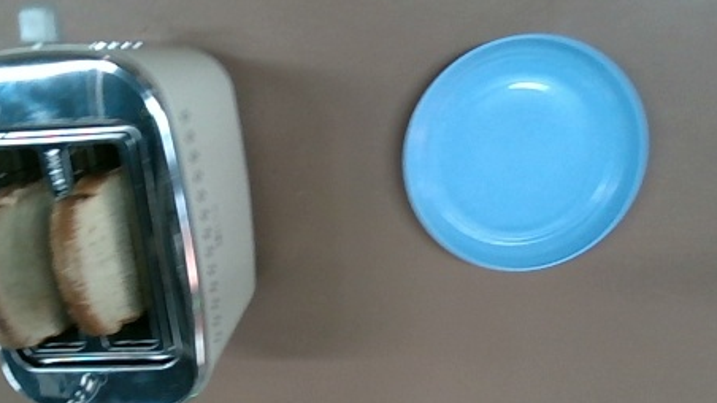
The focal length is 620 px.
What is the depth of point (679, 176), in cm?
53.1
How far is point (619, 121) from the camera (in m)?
0.507
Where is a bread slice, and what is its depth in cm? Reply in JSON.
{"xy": [0, 238], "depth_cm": 36.6}
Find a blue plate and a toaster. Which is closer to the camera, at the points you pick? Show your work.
Blue plate: pixel (525, 142), depth ≈ 52.2 cm
Toaster: pixel (57, 115), depth ≈ 36.5 cm
Comparison: 36.5 < 52.2
Closer to the camera: toaster
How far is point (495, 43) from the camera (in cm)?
48.3
